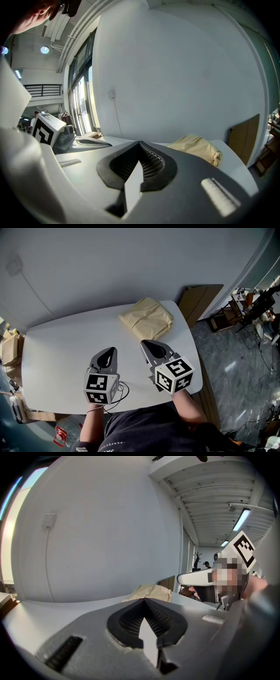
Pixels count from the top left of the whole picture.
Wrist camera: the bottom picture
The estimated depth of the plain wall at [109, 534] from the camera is 16.8 inches.
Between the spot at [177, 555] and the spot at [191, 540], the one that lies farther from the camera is the spot at [191, 540].
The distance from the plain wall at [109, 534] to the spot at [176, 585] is 65.1 inches.
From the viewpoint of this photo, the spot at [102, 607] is 11.7 inches away.
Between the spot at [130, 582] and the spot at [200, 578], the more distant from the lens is the spot at [130, 582].
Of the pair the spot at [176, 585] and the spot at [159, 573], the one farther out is the spot at [176, 585].
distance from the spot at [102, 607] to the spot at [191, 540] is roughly 170.6 inches
